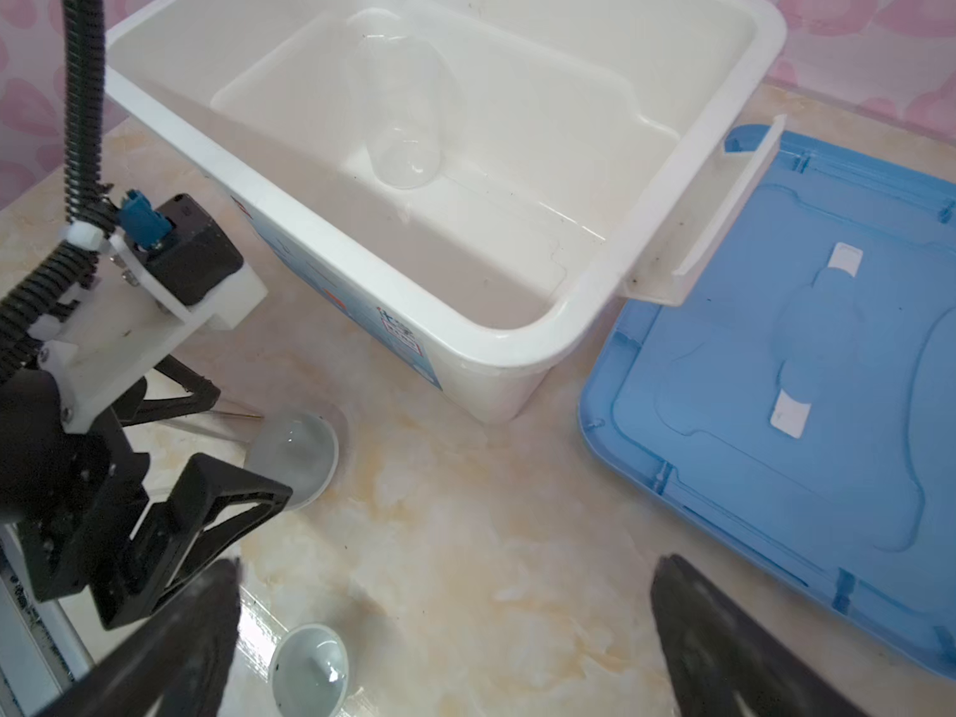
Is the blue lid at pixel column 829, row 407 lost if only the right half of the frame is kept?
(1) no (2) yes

(1) no

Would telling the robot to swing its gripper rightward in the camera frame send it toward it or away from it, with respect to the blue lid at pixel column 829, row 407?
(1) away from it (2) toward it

(2) toward it

